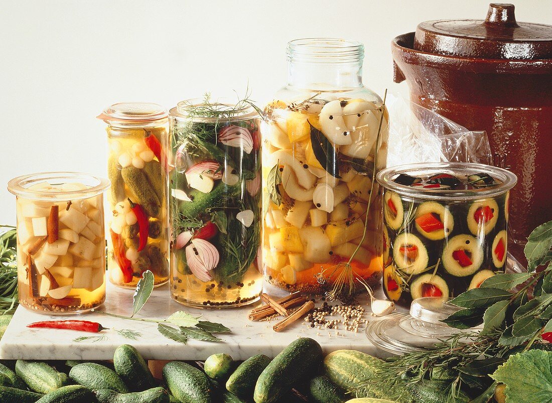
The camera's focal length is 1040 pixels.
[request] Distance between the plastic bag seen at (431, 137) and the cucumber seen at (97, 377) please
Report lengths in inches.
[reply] ~19.4 inches
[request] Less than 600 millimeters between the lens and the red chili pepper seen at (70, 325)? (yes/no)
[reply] No
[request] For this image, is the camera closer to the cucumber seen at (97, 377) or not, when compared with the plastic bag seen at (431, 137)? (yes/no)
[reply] Yes
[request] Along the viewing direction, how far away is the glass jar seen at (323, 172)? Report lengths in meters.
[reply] ~1.160 meters
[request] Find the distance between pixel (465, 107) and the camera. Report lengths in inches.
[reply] ~48.0 inches
